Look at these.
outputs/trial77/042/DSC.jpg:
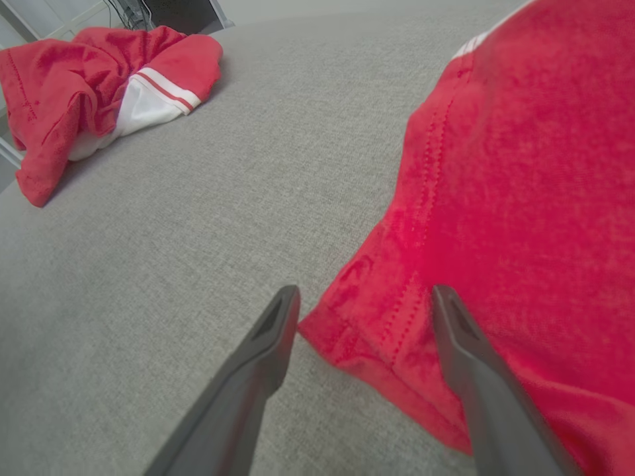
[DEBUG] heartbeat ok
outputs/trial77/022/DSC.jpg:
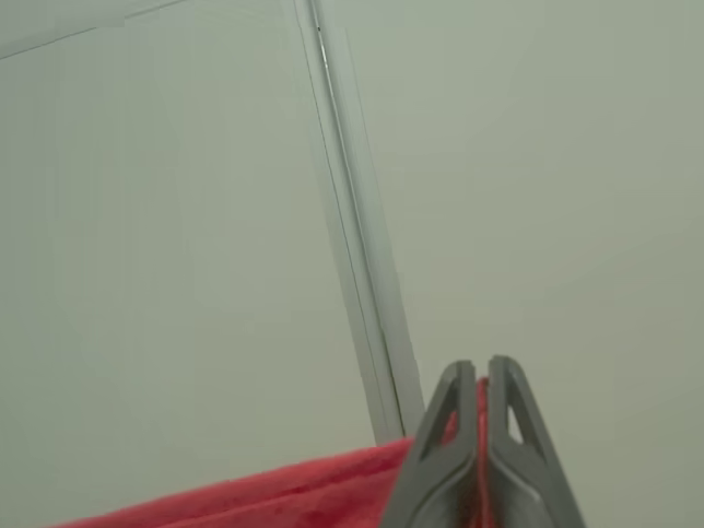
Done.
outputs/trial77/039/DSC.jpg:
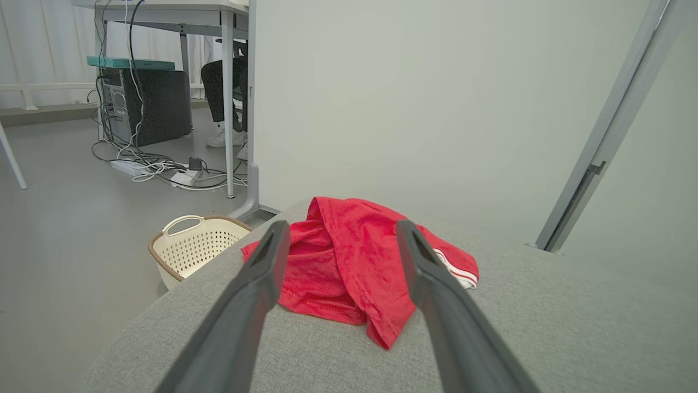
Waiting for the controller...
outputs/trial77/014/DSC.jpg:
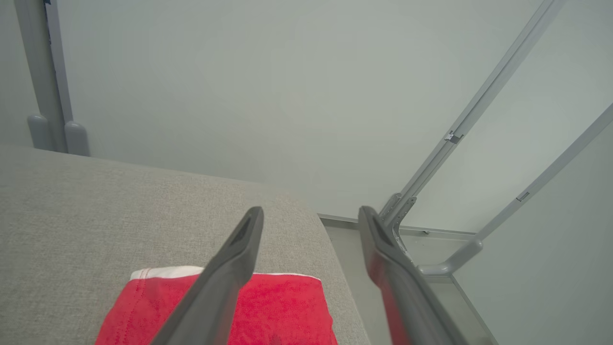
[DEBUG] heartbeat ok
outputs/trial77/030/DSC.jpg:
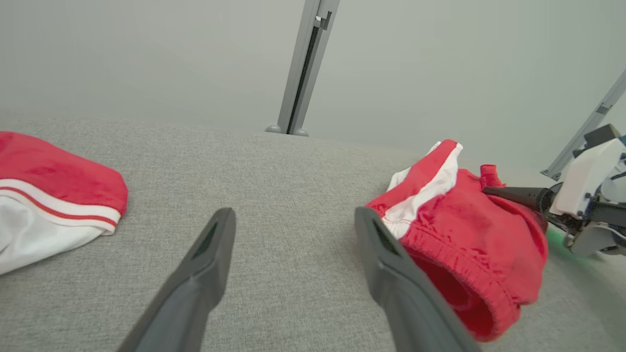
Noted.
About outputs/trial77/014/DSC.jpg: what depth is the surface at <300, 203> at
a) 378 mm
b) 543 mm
a) 378 mm
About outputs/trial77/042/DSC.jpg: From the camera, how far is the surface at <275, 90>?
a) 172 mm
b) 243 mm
b) 243 mm
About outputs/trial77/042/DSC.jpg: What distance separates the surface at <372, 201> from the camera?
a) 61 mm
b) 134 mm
b) 134 mm
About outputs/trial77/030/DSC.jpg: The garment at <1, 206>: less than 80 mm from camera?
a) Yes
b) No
b) No
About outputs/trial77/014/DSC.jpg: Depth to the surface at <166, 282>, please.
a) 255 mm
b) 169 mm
b) 169 mm
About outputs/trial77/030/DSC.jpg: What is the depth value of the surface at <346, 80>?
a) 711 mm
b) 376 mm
a) 711 mm
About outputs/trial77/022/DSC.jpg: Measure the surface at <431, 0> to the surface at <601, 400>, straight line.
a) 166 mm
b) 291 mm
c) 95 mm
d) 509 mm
d) 509 mm
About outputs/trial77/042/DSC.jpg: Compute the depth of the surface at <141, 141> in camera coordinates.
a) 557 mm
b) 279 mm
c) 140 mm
b) 279 mm
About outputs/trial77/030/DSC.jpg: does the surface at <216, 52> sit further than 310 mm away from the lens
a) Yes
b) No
a) Yes
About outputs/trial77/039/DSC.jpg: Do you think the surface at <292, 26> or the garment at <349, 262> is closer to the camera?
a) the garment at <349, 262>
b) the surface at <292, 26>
a) the garment at <349, 262>
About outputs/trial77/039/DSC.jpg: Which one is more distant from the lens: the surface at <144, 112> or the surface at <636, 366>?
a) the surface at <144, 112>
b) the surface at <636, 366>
a) the surface at <144, 112>
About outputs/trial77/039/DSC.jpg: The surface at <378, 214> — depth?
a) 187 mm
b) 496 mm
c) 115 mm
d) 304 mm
d) 304 mm
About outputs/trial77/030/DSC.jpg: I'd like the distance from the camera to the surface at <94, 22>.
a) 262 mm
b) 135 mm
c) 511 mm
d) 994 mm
c) 511 mm
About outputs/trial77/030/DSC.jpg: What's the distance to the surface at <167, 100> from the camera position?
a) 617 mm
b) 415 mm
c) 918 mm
a) 617 mm
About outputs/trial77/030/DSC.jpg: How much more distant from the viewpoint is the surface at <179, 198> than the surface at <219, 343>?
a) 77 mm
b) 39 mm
a) 77 mm
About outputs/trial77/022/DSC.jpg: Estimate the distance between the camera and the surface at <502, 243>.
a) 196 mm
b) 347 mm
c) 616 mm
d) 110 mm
c) 616 mm
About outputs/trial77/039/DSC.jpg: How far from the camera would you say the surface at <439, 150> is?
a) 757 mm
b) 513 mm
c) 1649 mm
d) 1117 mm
a) 757 mm
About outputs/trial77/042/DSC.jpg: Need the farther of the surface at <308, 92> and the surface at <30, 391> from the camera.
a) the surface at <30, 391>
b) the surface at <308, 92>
b) the surface at <308, 92>
